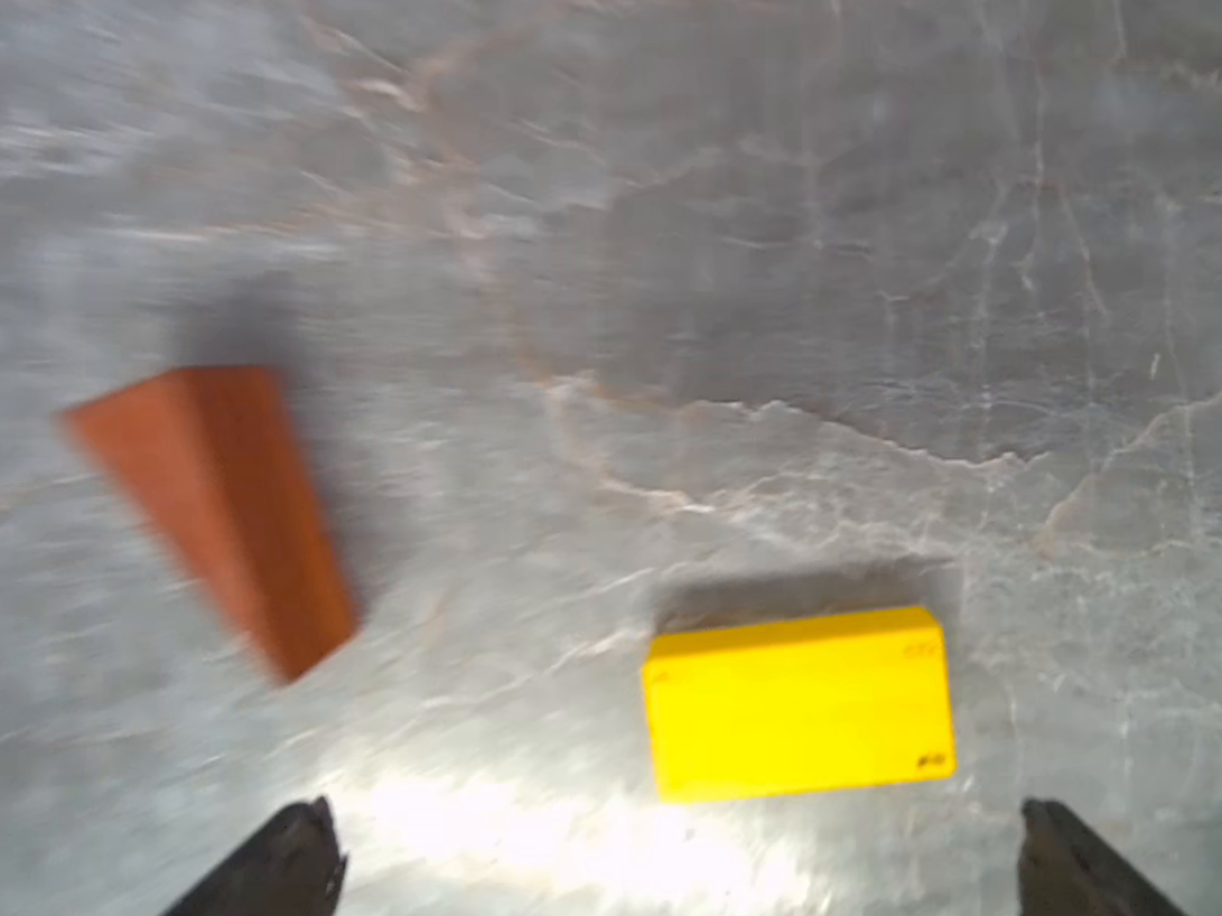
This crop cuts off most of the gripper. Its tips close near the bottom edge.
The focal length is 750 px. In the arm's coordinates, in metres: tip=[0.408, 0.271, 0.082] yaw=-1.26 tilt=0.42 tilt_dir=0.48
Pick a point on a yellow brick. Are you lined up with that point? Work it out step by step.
Yellow brick: pixel (799, 700)
Going straight down, the gripper lands at: (682, 688)
Gap right in the picture ≈ 0.024 m
Gap up in the picture ≈ -0.001 m
Picture right, in the arm's axes = (cos(yaw), sin(yaw)) = (cos(-1.26), sin(-1.26)) = (0.306, -0.952)
Picture up, in the arm's axes = (-sin(yaw), cos(yaw)) = (0.952, 0.306)
Move = gap right · picture right + gap up · picture up = 0.024 · (0.306, -0.952) + (-0.001) · (0.952, 0.306) = (0.006, -0.023) m
Target = tip + move = (0.408, 0.271) + (0.006, -0.023) = (0.414, 0.248) m
Length of the move = √(0.006² + (-0.023)²) = 0.024 m
Lined up (within 0.02 m)? 0.024 ≥ 0.02, so no
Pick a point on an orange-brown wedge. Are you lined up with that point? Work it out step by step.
Orange-brown wedge: pixel (224, 506)
Going straight down, the gripper lands at: (682, 688)
Gap right in the picture ≈ -0.086 m
Gap up in the picture ≈ 0.034 m
Picture right, in the arm's axes = (cos(yaw), sin(yaw)) = (cos(-1.26), sin(-1.26)) = (0.306, -0.952)
Picture up, in the arm's axes = (-sin(yaw), cos(yaw)) = (0.952, 0.306)
Move = gap right · picture right + gap up · picture up = -0.086 · (0.306, -0.952) + 0.034 · (0.952, 0.306) = (0.006, 0.092) m
Target = tip + move = (0.408, 0.271) + (0.006, 0.092) = (0.414, 0.363) m
Length of the move = √(0.006² + 0.092²) = 0.092 m
Lined up (within 0.02 m)? 0.092 ≥ 0.02, so no
